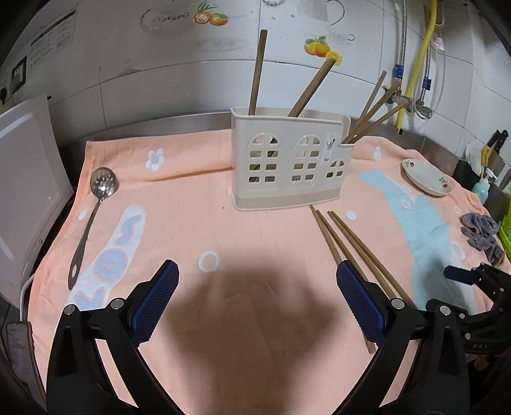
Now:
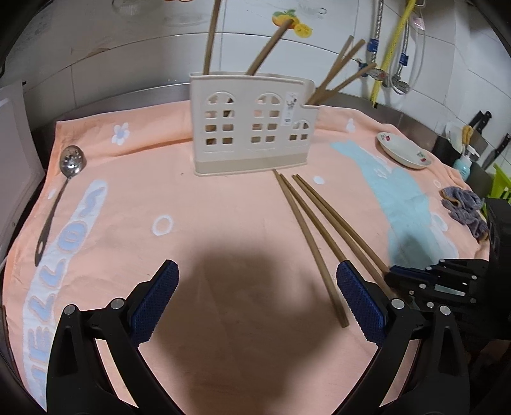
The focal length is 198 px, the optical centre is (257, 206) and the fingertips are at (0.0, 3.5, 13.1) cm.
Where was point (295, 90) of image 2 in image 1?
[334, 130]
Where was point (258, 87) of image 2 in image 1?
[301, 129]
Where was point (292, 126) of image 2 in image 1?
[329, 165]
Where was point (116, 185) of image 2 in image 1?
[154, 214]
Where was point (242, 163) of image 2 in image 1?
[282, 200]
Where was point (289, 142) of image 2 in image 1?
[326, 179]
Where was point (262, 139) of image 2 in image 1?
[302, 177]
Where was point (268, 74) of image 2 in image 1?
[307, 113]
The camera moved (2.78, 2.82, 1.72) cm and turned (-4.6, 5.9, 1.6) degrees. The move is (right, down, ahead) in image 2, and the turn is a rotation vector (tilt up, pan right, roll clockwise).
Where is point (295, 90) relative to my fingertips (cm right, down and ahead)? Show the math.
Same point in image 1: (334, 130)
Lens distortion: too large to triangulate
Estimated depth: about 22.7 cm
Right of the camera: about 5.1 cm
Down from the camera: about -15.5 cm
From the fingertips = (right, down, depth) - fingertips = (5.1, -15.5, 22.7) - (0.0, 3.5, 13.1) = (5.1, -19.0, 9.6) cm
If I closed now, would that point be between the fingertips? no
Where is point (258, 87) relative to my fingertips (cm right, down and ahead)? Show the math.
Same point in image 1: (301, 129)
Lens distortion: too large to triangulate
Estimated depth: about 21.0 cm
Right of the camera: about 0.1 cm
Down from the camera: about -14.5 cm
From the fingertips = (right, down, depth) - fingertips = (0.1, -14.5, 21.0) - (0.0, 3.5, 13.1) = (0.1, -18.0, 7.9) cm
If I closed now, would that point be between the fingertips? no
